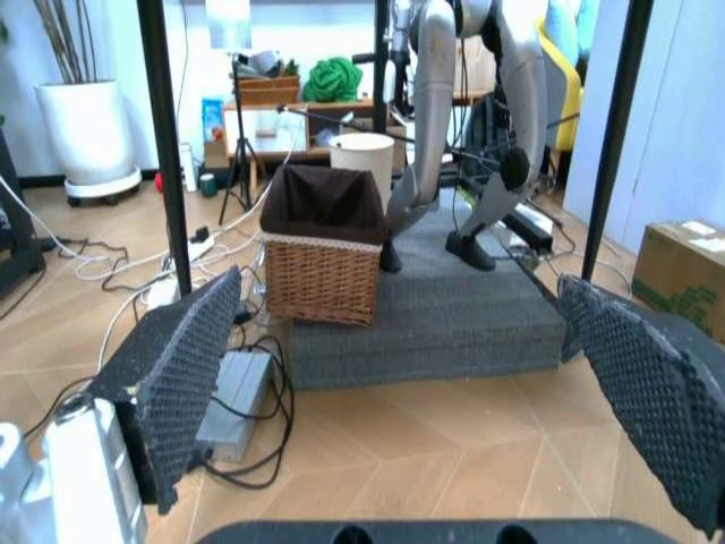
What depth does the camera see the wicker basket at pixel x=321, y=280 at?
It's roughly 0.968 m from the lens.
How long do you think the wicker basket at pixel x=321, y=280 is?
I'd put the wicker basket at pixel x=321, y=280 at 0.288 m.
